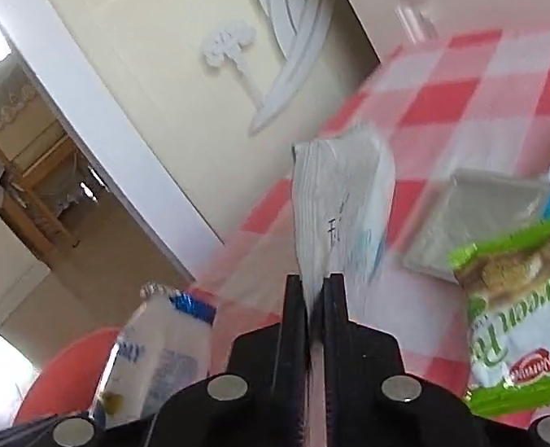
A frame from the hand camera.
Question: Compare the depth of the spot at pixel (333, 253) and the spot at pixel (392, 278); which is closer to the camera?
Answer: Pretty sure it's the spot at pixel (333, 253).

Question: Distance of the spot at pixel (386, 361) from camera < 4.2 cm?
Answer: No

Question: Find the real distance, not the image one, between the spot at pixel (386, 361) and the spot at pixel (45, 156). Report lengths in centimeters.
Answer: It comes to 241.6 cm.

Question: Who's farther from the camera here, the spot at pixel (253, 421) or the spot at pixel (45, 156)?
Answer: That's the spot at pixel (45, 156).

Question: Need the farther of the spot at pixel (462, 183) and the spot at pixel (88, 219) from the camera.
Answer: That's the spot at pixel (88, 219).

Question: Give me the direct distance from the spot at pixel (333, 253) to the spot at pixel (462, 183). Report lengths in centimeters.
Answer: I'd say 16.9 cm.

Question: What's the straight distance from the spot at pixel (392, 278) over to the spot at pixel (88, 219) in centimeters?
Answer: I'd say 250.3 cm.

